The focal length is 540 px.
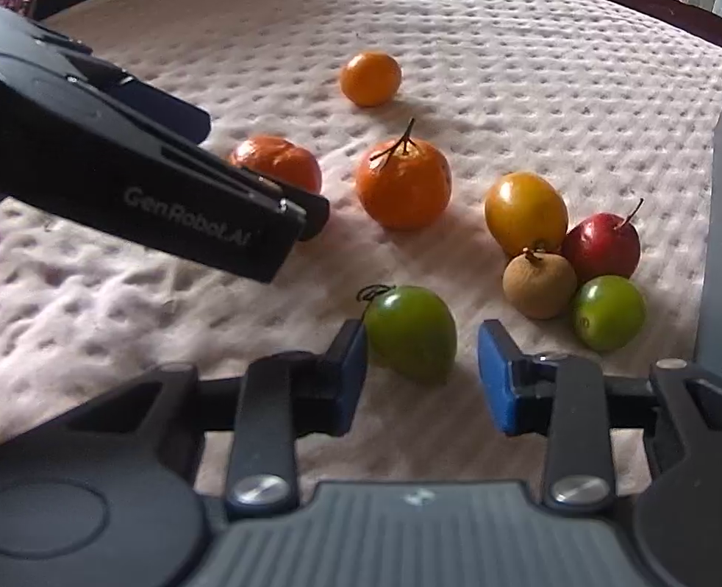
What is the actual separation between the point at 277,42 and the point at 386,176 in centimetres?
20.1

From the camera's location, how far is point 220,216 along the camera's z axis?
0.13m

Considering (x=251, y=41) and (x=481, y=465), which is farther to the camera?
(x=251, y=41)

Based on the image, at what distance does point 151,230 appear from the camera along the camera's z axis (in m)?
0.12

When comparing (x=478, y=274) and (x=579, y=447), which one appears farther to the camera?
(x=478, y=274)

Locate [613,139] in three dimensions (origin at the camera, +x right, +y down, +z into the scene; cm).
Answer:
(14.5, -8.6, 28.2)

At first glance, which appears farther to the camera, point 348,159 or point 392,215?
point 348,159

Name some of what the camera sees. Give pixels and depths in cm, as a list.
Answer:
- green fruit (414, 332): 15.2 cm

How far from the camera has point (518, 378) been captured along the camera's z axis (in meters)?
0.10

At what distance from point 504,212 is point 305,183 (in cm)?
8.0

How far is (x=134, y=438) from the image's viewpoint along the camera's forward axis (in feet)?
0.23

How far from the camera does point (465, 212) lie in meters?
0.24

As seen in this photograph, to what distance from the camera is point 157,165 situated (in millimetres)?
113

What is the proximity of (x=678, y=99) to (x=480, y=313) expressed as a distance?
258mm

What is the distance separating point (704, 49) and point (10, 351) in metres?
0.54

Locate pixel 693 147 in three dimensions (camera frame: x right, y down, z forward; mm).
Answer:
(203, -84, 282)

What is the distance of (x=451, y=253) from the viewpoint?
0.22 metres

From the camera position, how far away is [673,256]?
220 mm
